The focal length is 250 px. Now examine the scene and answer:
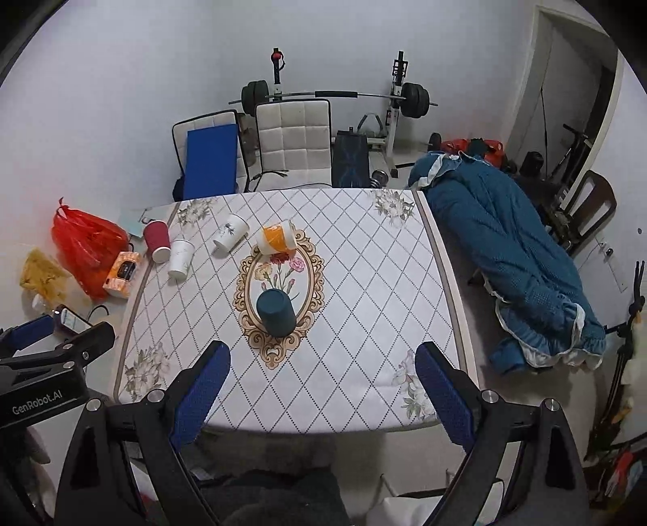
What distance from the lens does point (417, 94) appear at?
4.505 ft

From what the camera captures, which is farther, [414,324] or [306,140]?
[306,140]

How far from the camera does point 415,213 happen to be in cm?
70.3

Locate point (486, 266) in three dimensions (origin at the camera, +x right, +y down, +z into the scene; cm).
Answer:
(84.1, -4.1, 107.2)

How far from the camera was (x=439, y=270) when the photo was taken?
0.593 meters

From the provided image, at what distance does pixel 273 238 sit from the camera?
1.898 ft

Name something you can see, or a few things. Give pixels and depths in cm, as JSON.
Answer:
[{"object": "dark red cup", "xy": [157, 241], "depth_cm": 60.0}, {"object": "plain white cup", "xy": [181, 258], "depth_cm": 59.5}, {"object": "white printed cup", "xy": [231, 236], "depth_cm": 62.1}, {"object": "orange-and-white cup", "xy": [278, 239], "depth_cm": 58.0}]

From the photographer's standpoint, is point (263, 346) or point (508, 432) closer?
point (508, 432)

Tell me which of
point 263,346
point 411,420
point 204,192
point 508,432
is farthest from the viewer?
point 204,192

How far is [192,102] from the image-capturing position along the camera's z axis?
1160 millimetres

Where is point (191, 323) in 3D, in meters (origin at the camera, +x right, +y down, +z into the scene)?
(-0.304, 0.113, 0.516)

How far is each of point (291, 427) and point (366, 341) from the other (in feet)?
0.758

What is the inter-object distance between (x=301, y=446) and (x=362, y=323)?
0.829m

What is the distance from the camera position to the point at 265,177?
1253 mm

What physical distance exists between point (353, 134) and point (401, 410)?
2.096 metres

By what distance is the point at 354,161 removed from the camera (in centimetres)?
174.5

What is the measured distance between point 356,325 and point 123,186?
1.041 meters

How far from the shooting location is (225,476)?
819 mm
